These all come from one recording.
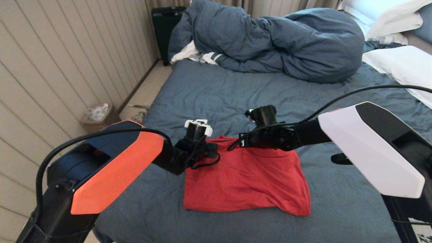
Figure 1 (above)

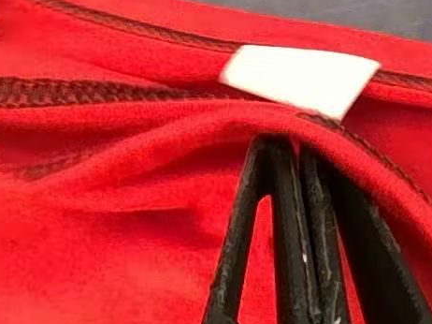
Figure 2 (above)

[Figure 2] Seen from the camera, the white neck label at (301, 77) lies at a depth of 0.118 metres.
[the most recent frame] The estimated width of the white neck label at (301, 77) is 0.012 metres.
